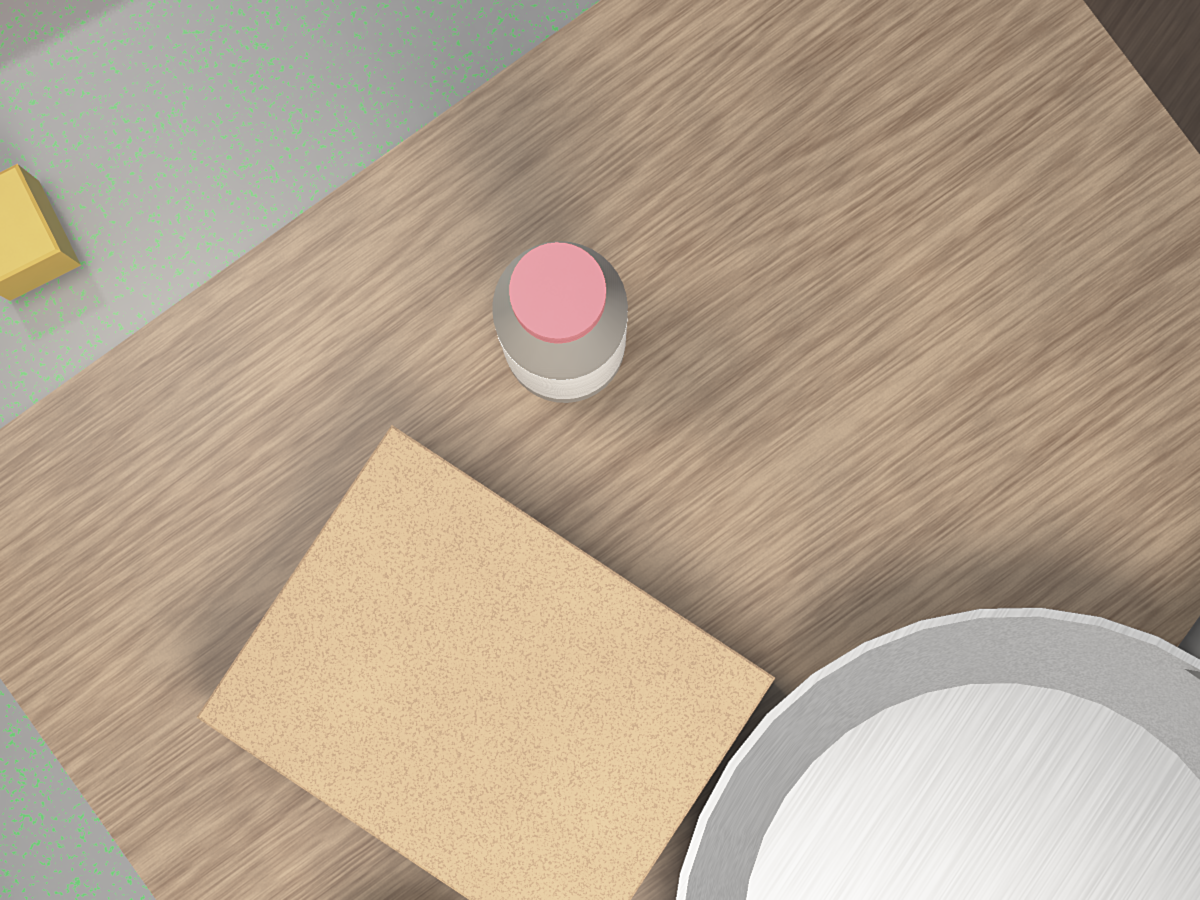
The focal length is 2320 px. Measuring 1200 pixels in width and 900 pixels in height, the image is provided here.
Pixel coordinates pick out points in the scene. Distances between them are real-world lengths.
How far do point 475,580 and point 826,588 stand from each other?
13.3 centimetres

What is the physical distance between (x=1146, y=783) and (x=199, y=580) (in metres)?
0.351

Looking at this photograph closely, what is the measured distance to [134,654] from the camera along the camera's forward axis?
846mm

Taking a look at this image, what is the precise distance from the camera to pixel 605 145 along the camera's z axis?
86.0 cm

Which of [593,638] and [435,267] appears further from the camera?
[435,267]

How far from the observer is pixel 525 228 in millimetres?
858

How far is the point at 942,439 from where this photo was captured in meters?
0.852

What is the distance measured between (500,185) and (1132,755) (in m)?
0.310

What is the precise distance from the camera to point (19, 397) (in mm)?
854

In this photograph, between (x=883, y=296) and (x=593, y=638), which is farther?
(x=883, y=296)

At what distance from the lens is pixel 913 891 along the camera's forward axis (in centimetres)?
83.6

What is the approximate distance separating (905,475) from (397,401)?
0.188m

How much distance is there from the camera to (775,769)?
2.693 feet

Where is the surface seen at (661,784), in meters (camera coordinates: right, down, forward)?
(0.021, 0.115, 0.799)

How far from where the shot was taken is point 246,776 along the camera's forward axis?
0.843 m

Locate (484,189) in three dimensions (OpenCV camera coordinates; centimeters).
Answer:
(-4.3, -9.6, 85.9)
